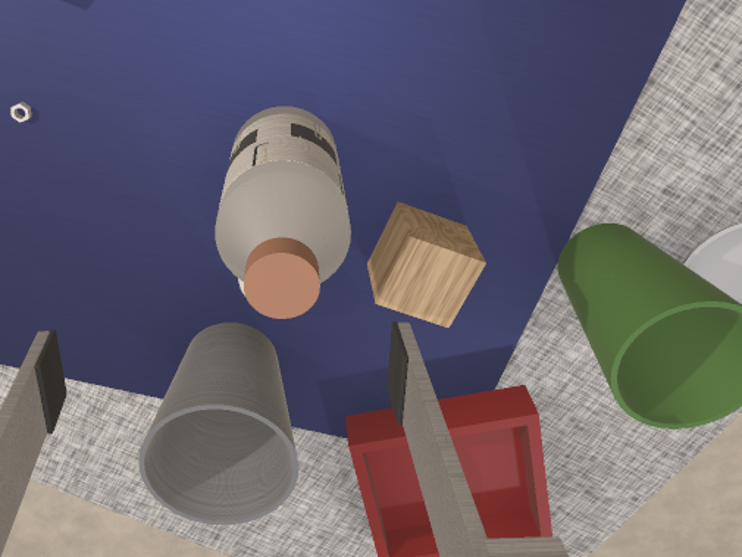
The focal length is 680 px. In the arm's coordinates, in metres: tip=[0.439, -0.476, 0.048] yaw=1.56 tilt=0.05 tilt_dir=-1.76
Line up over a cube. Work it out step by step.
Cube: pixel (423, 265)
Where the gripper would land: (247, 202)
Gap right in the picture ~ 0.091 m
Gap up in the picture ~ -0.066 m
Picture right, in the arm's axes = (cos(yaw), sin(yaw)) = (cos(1.56), sin(1.56)) = (0.011, 1.000)
Picture up, in the arm's axes = (-sin(yaw), cos(yaw)) = (-1.000, 0.011)
Move = gap right * picture right + gap up * picture up = 0.091 * (0.011, 1.000) + (-0.066) * (-1.000, 0.011) = (0.067, 0.090) m
Target = tip + move = (0.439, -0.476) + (0.067, 0.090) = (0.506, -0.386) m
Length of the move = sqrt(0.067**2 + 0.090**2) = 0.112 m
Lined up to begin with (within 0.02 m)? 0.112 >= 0.02, so no
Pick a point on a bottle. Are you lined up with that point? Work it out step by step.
Bottle: pixel (282, 210)
Where the gripper would land: (247, 202)
Gap right in the picture ~ 0.015 m
Gap up in the picture ~ 0.000 m
Picture right, in the arm's axes = (cos(yaw), sin(yaw)) = (cos(1.56), sin(1.56)) = (0.011, 1.000)
Picture up, in the arm's axes = (-sin(yaw), cos(yaw)) = (-1.000, 0.011)
Move = gap right * picture right + gap up * picture up = 0.015 * (0.011, 1.000) + 0.000 * (-1.000, 0.011) = (0.000, 0.015) m
Target = tip + move = (0.439, -0.476) + (0.000, 0.015) = (0.439, -0.461) m
Length of the move = sqrt(0.000**2 + 0.015**2) = 0.015 m
Lined up (within 0.02 m)? 0.015 < 0.02, so yes
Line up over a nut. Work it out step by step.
Nut: pixel (16, 115)
Where the gripper would land: (247, 202)
Gap right in the picture ~ -0.137 m
Gap up in the picture ~ 0.008 m
Picture right, in the arm's axes = (cos(yaw), sin(yaw)) = (cos(1.56), sin(1.56)) = (0.011, 1.000)
Picture up, in the arm's axes = (-sin(yaw), cos(yaw)) = (-1.000, 0.011)
Move = gap right * picture right + gap up * picture up = -0.137 * (0.011, 1.000) + 0.008 * (-1.000, 0.011) = (-0.010, -0.137) m
Target = tip + move = (0.439, -0.476) + (-0.010, -0.137) = (0.429, -0.613) m
Length of the move = sqrt((-0.010)**2 + (-0.137)**2) = 0.137 m
Lined up to begin with (within 0.02 m)? 0.137 >= 0.02, so no
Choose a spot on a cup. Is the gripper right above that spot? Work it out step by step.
Cup: pixel (222, 446)
Where the gripper would land: (247, 202)
Gap right in the picture ~ -0.026 m
Gap up in the picture ~ -0.199 m
Picture right, in the arm's axes = (cos(yaw), sin(yaw)) = (cos(1.56), sin(1.56)) = (0.011, 1.000)
Picture up, in the arm's axes = (-sin(yaw), cos(yaw)) = (-1.000, 0.011)
Move = gap right * picture right + gap up * picture up = -0.026 * (0.011, 1.000) + (-0.199) * (-1.000, 0.011) = (0.199, -0.028) m
Target = tip + move = (0.439, -0.476) + (0.199, -0.028) = (0.638, -0.504) m
Length of the move = sqrt(0.199**2 + (-0.028)**2) = 0.201 m
Lined up (within 0.02 m)? 0.201 >= 0.02, so no
